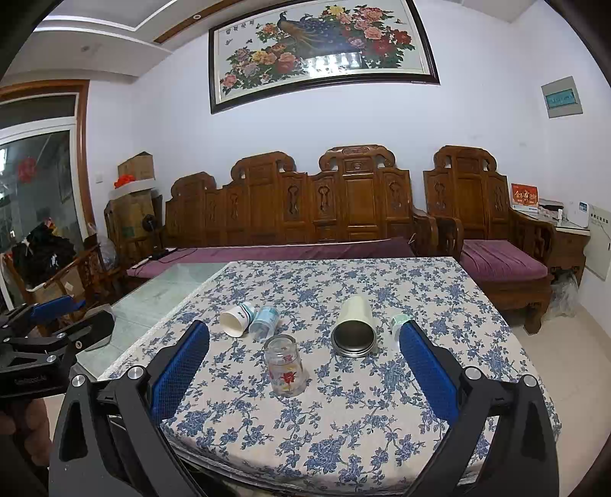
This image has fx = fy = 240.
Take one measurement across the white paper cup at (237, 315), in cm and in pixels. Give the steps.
Actual span ≈ 6.4 cm
Opposite edges: (233, 307), (244, 331)
Span in pixels = √((244 - 233)² + (331 - 307)²) = 26 px
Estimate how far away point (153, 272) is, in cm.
139.0
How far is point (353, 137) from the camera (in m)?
1.449
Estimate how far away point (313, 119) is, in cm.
147.1
